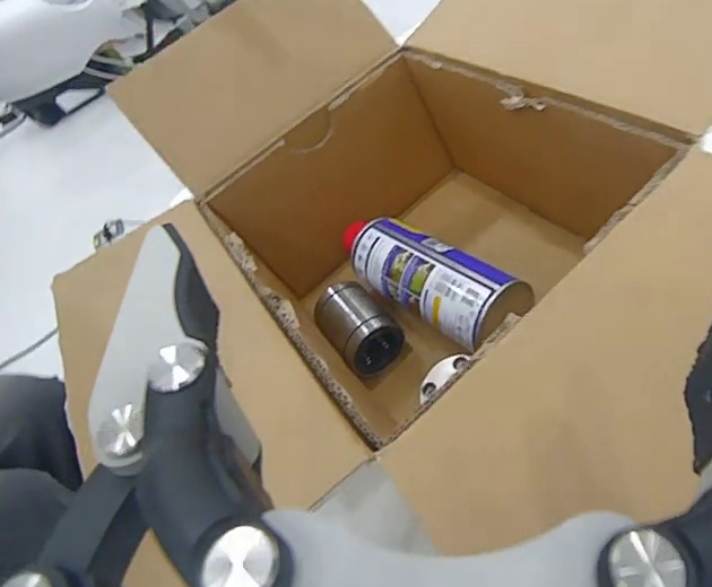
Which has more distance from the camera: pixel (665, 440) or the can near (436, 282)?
My answer is the can near (436, 282).

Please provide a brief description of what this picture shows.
A gripper is positioned over an open cardboard box containing a spray can with a red cap, a metallic cylinder and a partly hidden pale part with holes.

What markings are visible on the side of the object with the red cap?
Printed text and small pictures

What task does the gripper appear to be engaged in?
Picking or placing items in a box

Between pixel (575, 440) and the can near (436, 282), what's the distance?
roughly 204 millimeters

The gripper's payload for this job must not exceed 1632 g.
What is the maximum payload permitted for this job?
1632 g

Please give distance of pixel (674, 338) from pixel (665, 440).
About 43 millimeters.

